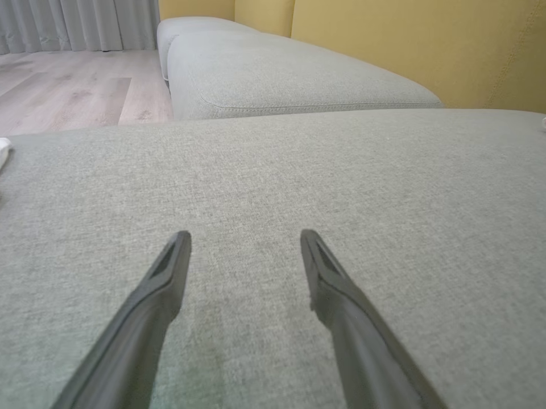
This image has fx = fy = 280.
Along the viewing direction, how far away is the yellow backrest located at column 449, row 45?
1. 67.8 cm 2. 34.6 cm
1
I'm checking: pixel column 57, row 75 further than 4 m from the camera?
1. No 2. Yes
1
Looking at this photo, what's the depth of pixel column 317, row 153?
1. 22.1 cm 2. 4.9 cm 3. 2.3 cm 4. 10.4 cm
1
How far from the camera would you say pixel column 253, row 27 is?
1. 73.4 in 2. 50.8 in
1
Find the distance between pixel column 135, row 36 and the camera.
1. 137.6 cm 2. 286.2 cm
2
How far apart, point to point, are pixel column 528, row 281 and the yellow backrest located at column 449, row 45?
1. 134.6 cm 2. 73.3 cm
2
